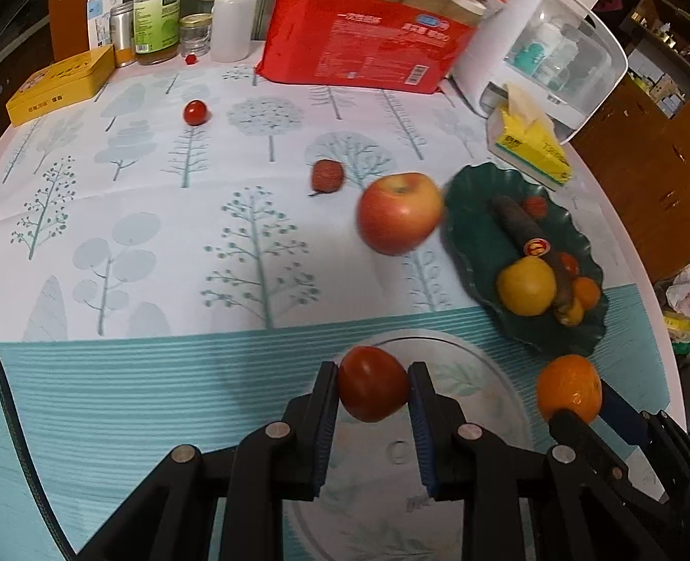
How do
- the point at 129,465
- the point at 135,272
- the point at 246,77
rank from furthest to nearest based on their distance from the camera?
the point at 246,77
the point at 135,272
the point at 129,465

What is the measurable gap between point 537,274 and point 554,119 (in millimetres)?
395

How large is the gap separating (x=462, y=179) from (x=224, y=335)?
0.883 feet

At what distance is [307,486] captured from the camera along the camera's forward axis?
0.059 meters

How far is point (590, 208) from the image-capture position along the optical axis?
0.433 m

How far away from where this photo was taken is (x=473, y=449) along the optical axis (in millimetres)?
62

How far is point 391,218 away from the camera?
0.726ft

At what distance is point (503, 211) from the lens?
293 millimetres

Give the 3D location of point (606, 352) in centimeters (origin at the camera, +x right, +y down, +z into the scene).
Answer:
(32.4, 8.7, 28.4)

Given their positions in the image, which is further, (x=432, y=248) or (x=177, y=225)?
(x=432, y=248)

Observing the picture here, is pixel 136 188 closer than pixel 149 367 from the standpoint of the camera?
No

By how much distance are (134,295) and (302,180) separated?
0.572 ft

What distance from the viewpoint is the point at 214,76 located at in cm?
33.5

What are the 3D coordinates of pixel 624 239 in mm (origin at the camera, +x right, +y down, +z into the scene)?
(555, -91, 441)

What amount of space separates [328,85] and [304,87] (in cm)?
3.6

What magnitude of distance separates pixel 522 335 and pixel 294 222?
215mm

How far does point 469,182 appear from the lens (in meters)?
0.309

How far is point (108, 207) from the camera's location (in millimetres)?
215

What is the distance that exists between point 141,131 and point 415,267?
1.059ft

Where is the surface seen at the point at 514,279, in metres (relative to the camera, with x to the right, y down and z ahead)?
(0.142, -0.002, 0.238)

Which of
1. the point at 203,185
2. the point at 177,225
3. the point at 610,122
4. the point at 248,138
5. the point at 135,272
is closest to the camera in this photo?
the point at 135,272

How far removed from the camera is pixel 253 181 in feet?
0.862

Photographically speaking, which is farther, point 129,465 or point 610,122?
point 610,122
